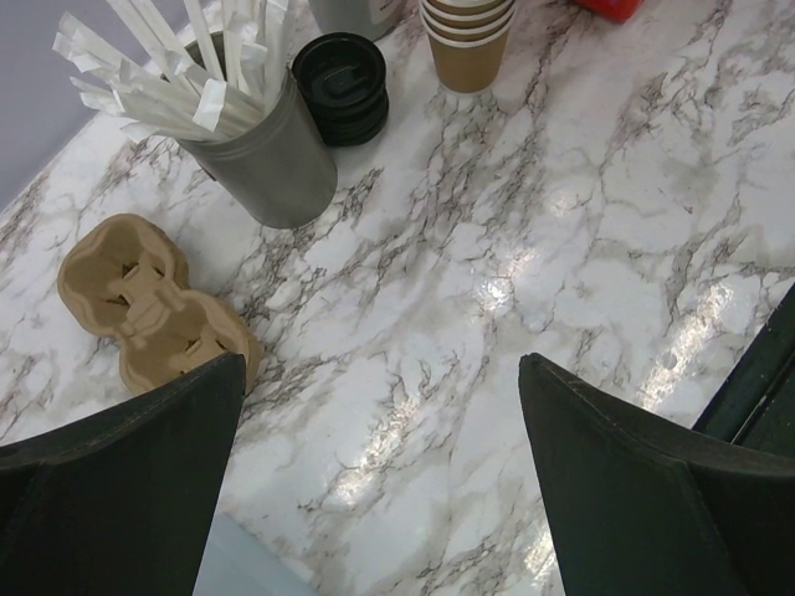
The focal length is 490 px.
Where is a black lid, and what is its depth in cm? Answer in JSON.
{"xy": [340, 68], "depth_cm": 47.9}
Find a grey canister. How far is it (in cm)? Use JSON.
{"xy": [370, 19], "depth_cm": 52.0}
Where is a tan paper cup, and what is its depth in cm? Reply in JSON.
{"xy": [467, 65], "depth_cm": 46.9}
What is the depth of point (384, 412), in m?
0.448
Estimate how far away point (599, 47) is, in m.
0.514
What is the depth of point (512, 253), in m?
0.470
